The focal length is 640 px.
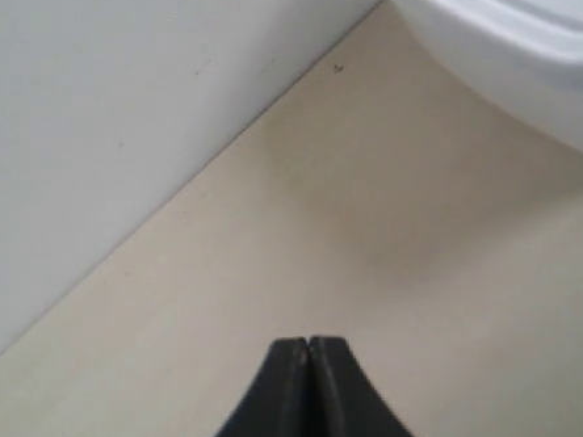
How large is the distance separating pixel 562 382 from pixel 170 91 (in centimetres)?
18.2

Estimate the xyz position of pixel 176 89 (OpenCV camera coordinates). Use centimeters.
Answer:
(-4.8, -5.3, 26.9)

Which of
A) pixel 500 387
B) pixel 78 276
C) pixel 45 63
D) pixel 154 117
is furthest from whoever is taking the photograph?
pixel 78 276

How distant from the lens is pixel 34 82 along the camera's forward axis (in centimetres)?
23.6

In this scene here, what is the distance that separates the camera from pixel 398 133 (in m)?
0.262

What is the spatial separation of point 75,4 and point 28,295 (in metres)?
0.150

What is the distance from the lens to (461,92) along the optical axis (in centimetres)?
25.4

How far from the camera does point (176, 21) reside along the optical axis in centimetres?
24.6

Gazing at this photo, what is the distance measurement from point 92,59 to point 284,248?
104 millimetres

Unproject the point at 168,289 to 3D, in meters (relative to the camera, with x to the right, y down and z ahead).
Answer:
(-0.055, 0.032, 0.292)

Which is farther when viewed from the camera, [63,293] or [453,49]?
[63,293]

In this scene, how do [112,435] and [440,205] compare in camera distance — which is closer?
[440,205]

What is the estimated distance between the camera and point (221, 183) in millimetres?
300

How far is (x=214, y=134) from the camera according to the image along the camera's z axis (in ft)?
0.974

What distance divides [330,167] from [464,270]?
76 mm

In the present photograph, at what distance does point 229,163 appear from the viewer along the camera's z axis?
30.2cm

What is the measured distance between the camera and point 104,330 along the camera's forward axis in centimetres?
30.2

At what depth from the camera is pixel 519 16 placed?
0.180m

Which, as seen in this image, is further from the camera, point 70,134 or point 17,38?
point 70,134

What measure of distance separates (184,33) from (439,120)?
0.105 meters

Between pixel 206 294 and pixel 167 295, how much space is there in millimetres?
22

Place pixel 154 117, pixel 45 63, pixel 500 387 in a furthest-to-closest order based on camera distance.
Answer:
pixel 154 117, pixel 45 63, pixel 500 387

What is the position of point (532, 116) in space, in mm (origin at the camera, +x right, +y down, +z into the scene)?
(84, -36, 225)
